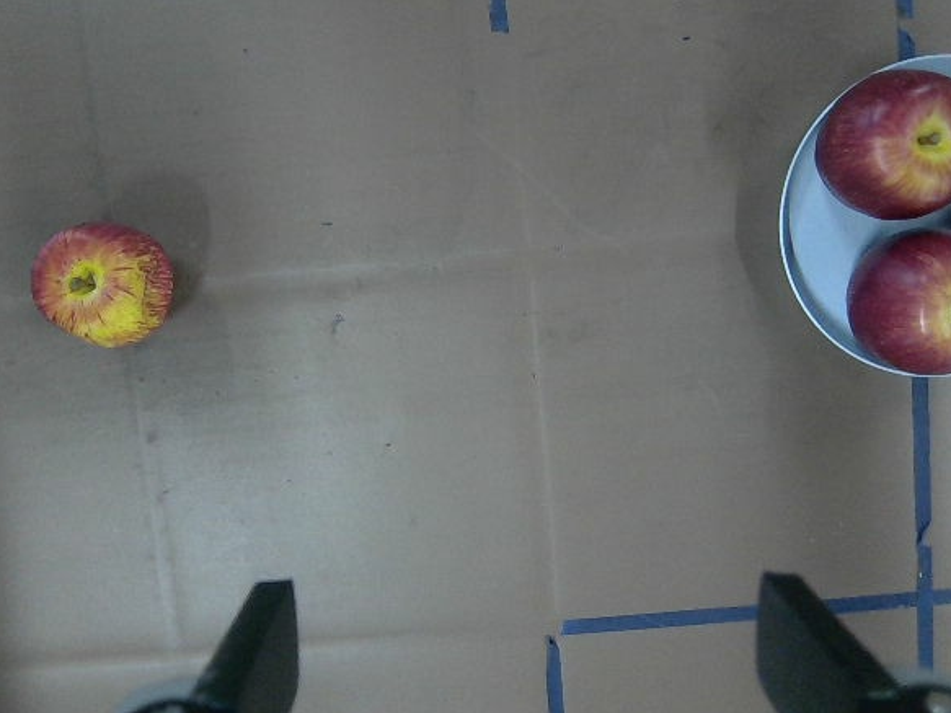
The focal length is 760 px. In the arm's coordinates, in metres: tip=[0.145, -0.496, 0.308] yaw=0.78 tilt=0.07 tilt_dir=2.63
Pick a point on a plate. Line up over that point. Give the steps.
Plate: pixel (824, 237)
Going straight down, the gripper lands at: (500, 400)
Gap right in the image ≈ 0.193 m
Gap up in the image ≈ 0.094 m
Image right, in the arm's axes = (cos(yaw), sin(yaw)) = (cos(0.78), sin(0.78)) = (0.711, 0.703)
Image up, in the arm's axes = (-sin(yaw), cos(yaw)) = (-0.703, 0.711)
Move = gap right × image right + gap up × image up = 0.193 × (0.711, 0.703) + 0.094 × (-0.703, 0.711) = (0.071, 0.203) m
New position = tip + move = (0.145, -0.496) + (0.071, 0.203) = (0.216, -0.293) m
Length of the move = √(0.071² + 0.203²) = 0.215 m
Lined up before the move (within 0.02 m)? 0.215 ≥ 0.02, so no
